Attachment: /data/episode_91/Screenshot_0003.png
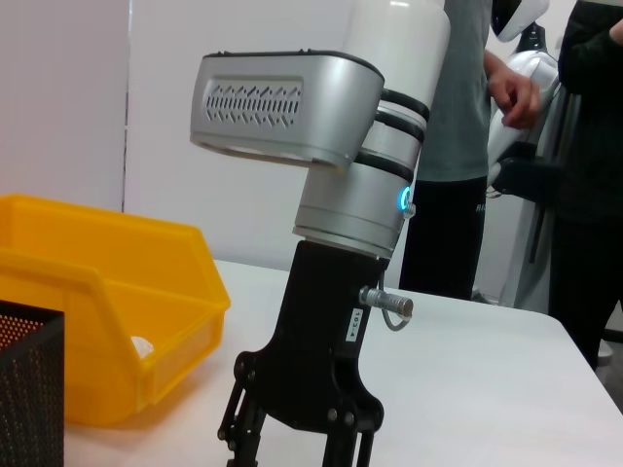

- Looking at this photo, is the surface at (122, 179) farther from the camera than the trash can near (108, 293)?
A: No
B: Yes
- B: Yes
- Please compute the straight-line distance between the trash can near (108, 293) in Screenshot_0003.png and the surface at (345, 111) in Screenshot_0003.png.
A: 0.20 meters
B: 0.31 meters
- A: 0.20 meters
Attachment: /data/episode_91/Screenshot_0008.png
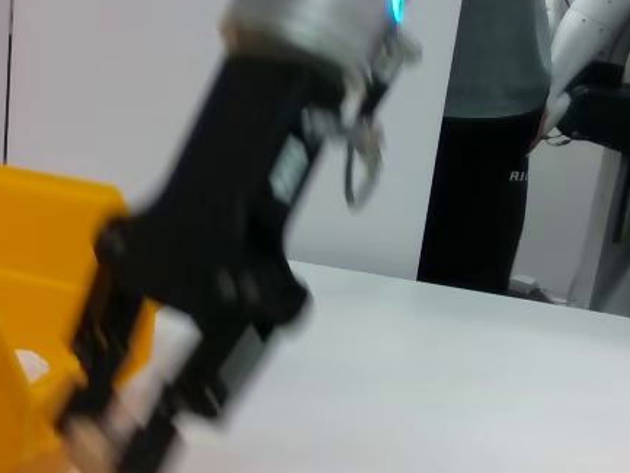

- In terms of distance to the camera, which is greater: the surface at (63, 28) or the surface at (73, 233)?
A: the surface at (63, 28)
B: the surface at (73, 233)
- A: the surface at (63, 28)
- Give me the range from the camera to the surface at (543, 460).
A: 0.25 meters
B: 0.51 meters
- B: 0.51 meters
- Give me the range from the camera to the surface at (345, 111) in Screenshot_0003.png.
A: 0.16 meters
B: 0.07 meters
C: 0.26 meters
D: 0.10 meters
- C: 0.26 meters
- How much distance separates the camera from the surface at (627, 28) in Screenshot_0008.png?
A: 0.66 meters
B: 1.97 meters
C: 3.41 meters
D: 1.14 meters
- B: 1.97 meters
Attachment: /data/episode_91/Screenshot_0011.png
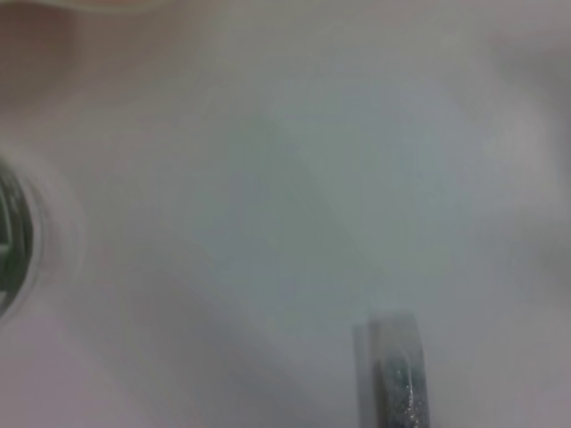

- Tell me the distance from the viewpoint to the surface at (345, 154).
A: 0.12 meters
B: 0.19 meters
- B: 0.19 meters
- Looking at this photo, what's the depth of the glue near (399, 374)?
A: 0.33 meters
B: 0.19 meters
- B: 0.19 meters
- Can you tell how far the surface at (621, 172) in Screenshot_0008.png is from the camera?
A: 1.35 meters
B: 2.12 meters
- B: 2.12 meters
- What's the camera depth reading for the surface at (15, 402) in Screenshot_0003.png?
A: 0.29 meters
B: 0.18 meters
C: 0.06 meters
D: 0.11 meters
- A: 0.29 meters
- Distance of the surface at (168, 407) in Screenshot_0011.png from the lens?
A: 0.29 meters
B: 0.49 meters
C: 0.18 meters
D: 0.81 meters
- C: 0.18 meters
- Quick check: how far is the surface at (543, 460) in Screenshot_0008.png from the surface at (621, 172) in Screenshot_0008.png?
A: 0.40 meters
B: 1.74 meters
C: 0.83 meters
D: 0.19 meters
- B: 1.74 meters
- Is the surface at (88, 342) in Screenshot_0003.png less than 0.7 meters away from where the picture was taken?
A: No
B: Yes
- B: Yes
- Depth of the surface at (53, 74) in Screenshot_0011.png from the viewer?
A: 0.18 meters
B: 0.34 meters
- A: 0.18 meters
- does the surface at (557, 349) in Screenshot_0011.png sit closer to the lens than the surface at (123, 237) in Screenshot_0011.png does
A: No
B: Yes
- A: No
